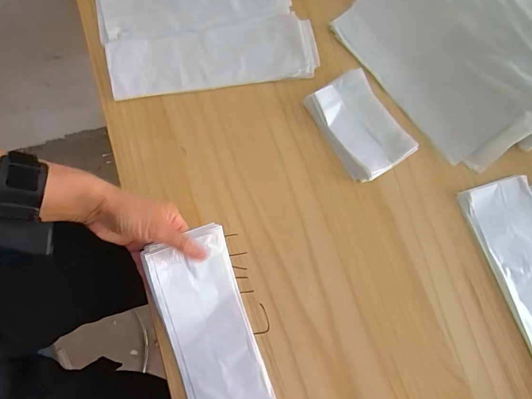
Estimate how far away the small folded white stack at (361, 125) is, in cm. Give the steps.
Endpoints: (331, 82), (390, 169)
Actual size ≈ 13.1 cm
Apparent size = √((390 - 331)² + (169 - 82)²) = 105 px
Focal length ≈ 360 px
Depth = focal length × actual size / apparent size = 360 × 13.1 / 105 = 44.9 cm
